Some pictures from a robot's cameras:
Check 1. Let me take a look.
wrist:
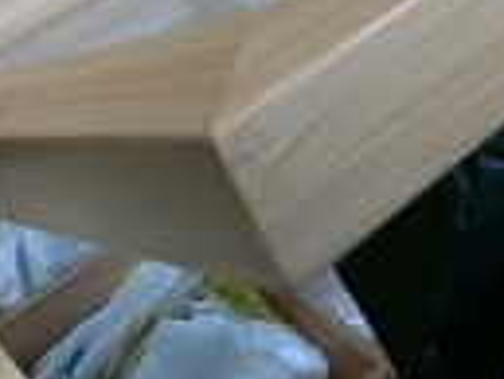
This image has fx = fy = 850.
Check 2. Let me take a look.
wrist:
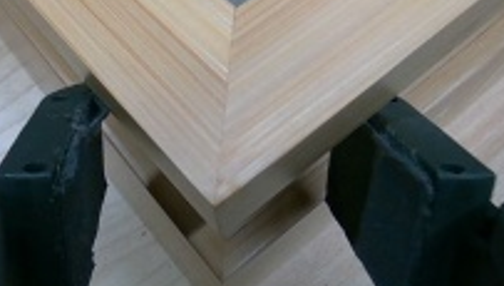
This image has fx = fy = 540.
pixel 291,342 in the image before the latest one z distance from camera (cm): 22.4
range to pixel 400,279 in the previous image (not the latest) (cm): 9.7
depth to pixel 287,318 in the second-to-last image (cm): 23.0
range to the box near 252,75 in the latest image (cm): 8.7
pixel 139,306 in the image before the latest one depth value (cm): 22.1
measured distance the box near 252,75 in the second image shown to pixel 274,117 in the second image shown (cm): 0.8
